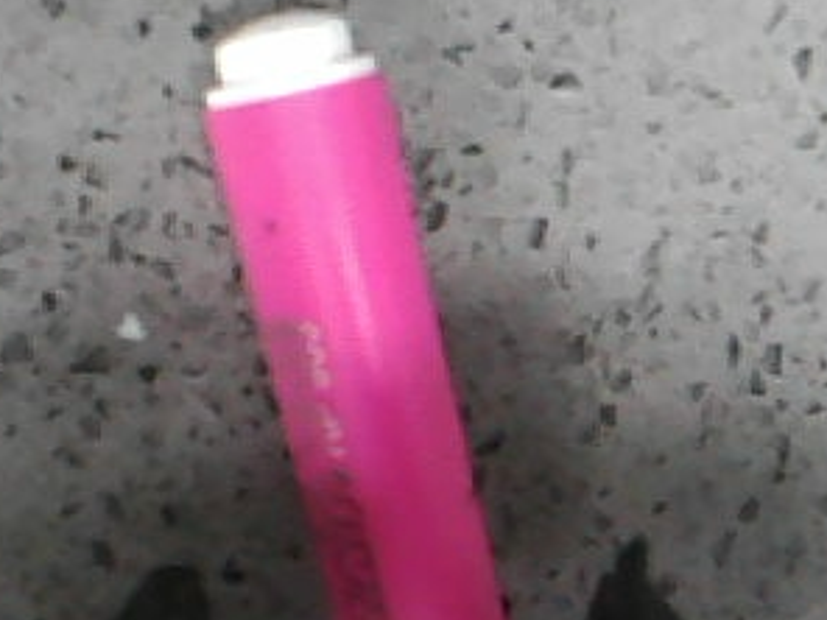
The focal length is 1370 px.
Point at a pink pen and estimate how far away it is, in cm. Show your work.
Pixel: (303, 124)
Opposite edges: (313, 539), (476, 498)
Span in the image = √((476 - 313)² + (539 - 498)²) = 168 px
Actual span ≈ 1.5 cm
Distance from the camera = focal length · actual span / span in the image = 1370 · 1.5 / 168 = 12.2 cm
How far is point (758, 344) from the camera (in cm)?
14.6
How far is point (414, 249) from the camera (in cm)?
12.3
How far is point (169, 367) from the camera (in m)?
0.129
